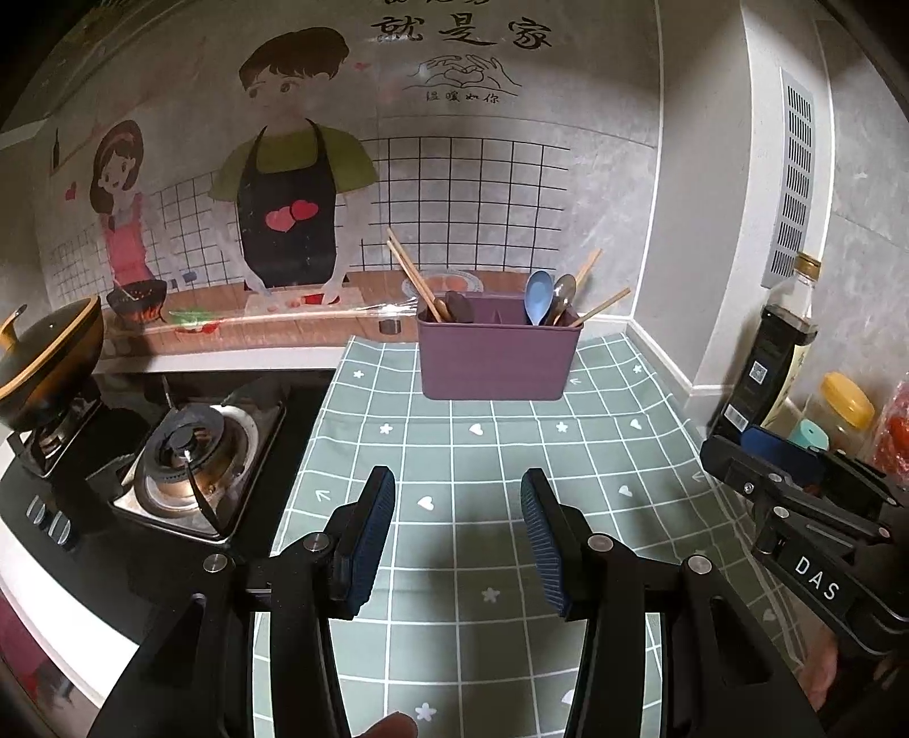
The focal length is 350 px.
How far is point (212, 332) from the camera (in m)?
0.50
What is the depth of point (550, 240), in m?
0.46
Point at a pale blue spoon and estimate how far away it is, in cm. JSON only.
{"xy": [538, 293], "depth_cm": 39.6}
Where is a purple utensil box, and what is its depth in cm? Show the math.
Location: (493, 357)
Endpoints: (419, 346), (576, 346)
Apparent size = 576 - 419 = 157 px
True size ≈ 18.0 cm
Distance = focal length · true size / apparent size = 350 · 18.0 / 157 = 40.1 cm
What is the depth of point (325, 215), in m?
0.43
